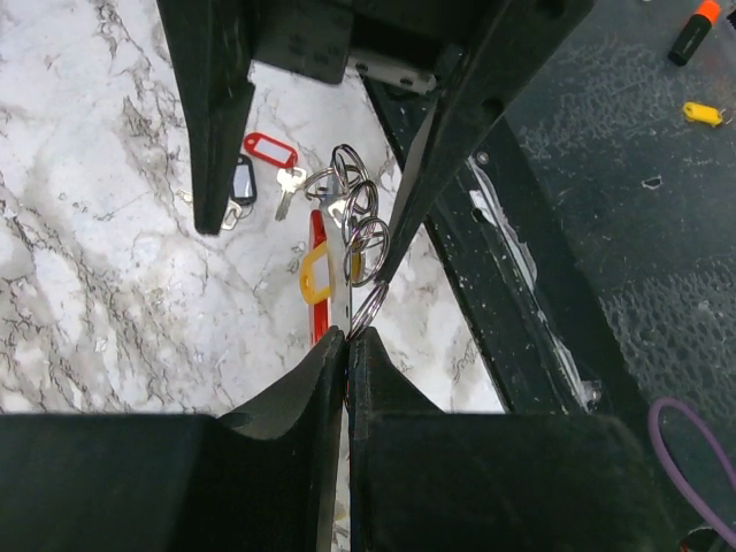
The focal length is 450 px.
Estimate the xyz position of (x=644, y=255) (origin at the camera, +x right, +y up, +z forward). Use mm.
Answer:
(273, 26, 448)

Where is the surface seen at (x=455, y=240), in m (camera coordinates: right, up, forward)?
(0.076, 0.037, 0.410)

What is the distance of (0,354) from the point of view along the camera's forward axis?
0.308 metres

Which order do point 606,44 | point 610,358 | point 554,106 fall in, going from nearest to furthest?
point 610,358 → point 554,106 → point 606,44

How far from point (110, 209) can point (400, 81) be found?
270mm

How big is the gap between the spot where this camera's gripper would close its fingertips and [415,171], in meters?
0.061

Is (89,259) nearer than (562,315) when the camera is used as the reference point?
Yes

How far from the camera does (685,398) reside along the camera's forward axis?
16.31 inches

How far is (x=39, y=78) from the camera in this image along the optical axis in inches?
14.38

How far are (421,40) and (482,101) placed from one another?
0.178 feet

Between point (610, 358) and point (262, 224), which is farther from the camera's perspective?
point (610, 358)

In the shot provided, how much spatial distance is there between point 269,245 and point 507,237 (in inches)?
8.51

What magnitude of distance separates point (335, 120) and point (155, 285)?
0.700ft

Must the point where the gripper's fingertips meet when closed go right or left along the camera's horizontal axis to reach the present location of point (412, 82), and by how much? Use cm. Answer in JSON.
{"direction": "right", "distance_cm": 2.4}

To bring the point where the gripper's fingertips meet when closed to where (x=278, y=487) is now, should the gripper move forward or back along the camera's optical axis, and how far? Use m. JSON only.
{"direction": "back", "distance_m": 0.098}

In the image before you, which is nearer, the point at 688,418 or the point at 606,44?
the point at 688,418

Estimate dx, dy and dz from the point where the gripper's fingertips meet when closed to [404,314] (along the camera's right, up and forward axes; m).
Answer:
(0.034, -0.009, 0.230)

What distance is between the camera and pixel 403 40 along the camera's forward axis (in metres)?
0.172

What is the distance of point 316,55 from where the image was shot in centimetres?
17.5

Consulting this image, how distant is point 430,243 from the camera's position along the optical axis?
402 mm

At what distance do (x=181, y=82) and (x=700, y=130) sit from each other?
23.18 inches

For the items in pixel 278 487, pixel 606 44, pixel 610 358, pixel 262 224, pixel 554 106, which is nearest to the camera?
pixel 278 487

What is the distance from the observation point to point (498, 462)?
0.102 ft

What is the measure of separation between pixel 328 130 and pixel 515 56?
30.6cm

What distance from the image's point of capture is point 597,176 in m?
0.462

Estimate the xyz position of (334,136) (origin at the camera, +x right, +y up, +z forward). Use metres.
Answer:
(-0.035, 0.133, 0.410)

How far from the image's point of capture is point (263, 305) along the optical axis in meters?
0.356
